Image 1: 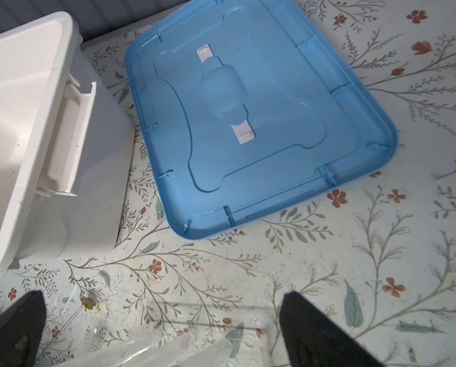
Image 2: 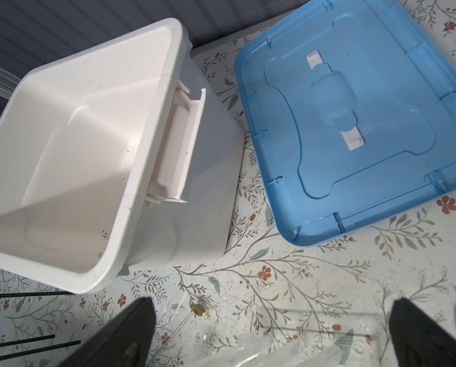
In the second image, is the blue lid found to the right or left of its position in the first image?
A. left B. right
B

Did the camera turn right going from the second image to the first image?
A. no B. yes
B

